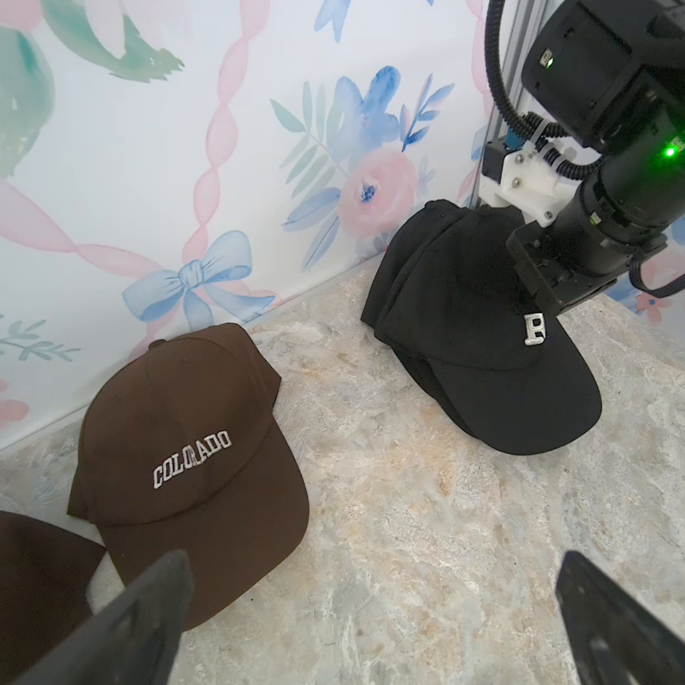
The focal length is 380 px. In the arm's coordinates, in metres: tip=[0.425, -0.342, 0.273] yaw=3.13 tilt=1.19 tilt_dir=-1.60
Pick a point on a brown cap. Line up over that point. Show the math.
Brown cap: at (186, 474)
Where the gripper would land: (362, 661)
Gap right in the image ≈ -0.148 m
Gap up in the image ≈ 0.111 m
Image right, in the arm's axes = (cos(yaw), sin(yaw)) = (cos(3.13), sin(3.13)) = (-1.000, 0.012)
Image up, in the arm's axes = (-sin(yaw), cos(yaw)) = (-0.012, -1.000)
Move = gap right · image right + gap up · image up = -0.148 · (-1.000, 0.012) + 0.111 · (-0.012, -1.000) = (0.147, -0.113) m
Target = tip + move = (0.425, -0.342) + (0.147, -0.113) = (0.572, -0.455) m
Length of the move = √(0.147² + (-0.113)²) = 0.185 m
Lined up already (within 0.02 m)? 0.185 ≥ 0.02, so no
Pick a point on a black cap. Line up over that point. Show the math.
Black cap: at (495, 358)
Where the gripper would land: (362, 661)
Gap right in the image ≈ 0.134 m
Gap up in the image ≈ 0.234 m
Image right, in the arm's axes = (cos(yaw), sin(yaw)) = (cos(3.13), sin(3.13)) = (-1.000, 0.012)
Image up, in the arm's axes = (-sin(yaw), cos(yaw)) = (-0.012, -1.000)
Move = gap right · image right + gap up · image up = 0.134 · (-1.000, 0.012) + 0.234 · (-0.012, -1.000) = (-0.137, -0.232) m
Target = tip + move = (0.425, -0.342) + (-0.137, -0.232) = (0.288, -0.574) m
Length of the move = √((-0.137)² + (-0.232)²) = 0.269 m
Lined up already (within 0.02 m)? 0.269 ≥ 0.02, so no
